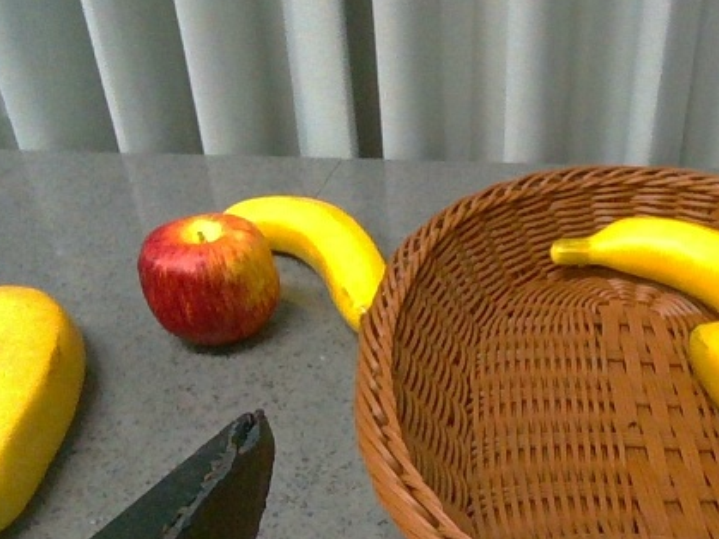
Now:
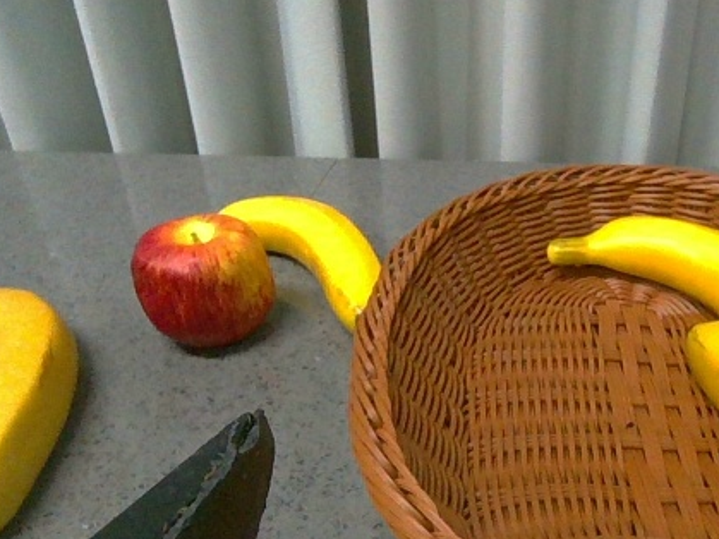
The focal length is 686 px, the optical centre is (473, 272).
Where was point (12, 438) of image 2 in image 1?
[21, 434]
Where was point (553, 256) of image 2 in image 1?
[556, 257]
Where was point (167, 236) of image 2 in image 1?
[173, 234]
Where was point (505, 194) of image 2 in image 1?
[509, 195]
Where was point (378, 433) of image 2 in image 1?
[383, 430]
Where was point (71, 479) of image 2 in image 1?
[78, 475]
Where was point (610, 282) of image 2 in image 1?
[613, 282]
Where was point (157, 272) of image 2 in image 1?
[163, 270]
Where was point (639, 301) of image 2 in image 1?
[642, 301]
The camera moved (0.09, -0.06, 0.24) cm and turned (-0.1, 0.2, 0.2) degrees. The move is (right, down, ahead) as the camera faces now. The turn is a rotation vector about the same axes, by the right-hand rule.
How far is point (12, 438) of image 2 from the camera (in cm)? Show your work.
Same point in image 1: (21, 434)
Lens distortion: small
Without the rotation = (21, 434) rotated by (0.1, -0.2, -0.2) degrees = (18, 435)
Disparity in x = 18 − 12 = 6 px, too small to triangulate
Depth by eye ≈ 27.6 cm
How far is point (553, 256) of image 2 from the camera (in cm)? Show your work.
Same point in image 1: (556, 257)
Lens distortion: small
Without the rotation = (556, 257) rotated by (0.1, -0.2, -0.2) degrees = (554, 256)
Disparity in x = 554 − 553 = 1 px, too small to triangulate
Depth by eye ≈ 40.0 cm
